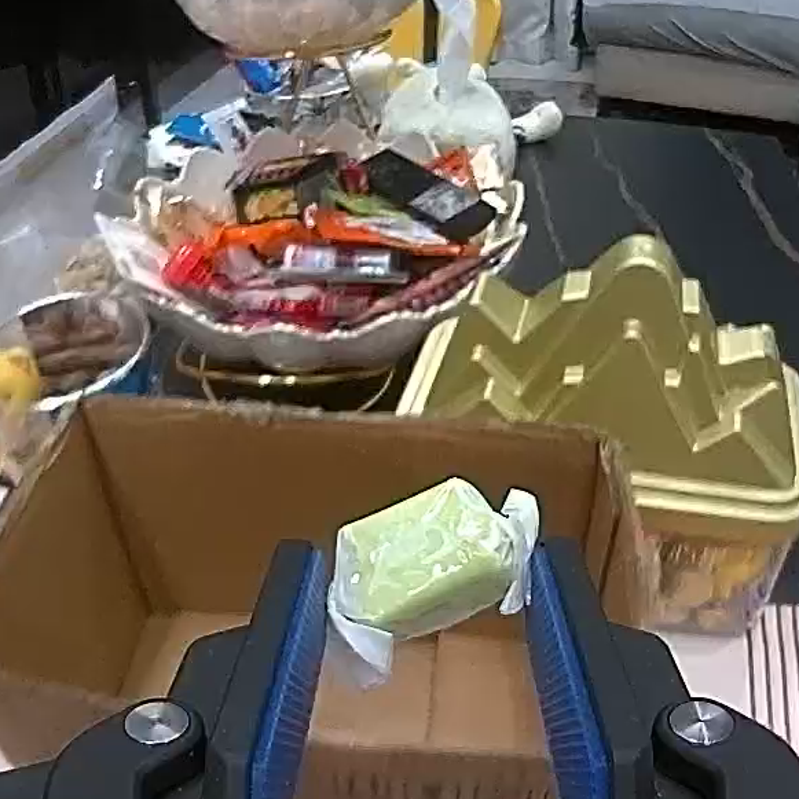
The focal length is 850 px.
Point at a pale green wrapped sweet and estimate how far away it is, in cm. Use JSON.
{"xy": [428, 557], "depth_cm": 12.2}
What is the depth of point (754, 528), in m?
0.36
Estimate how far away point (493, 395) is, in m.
0.39
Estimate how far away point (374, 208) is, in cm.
57.1
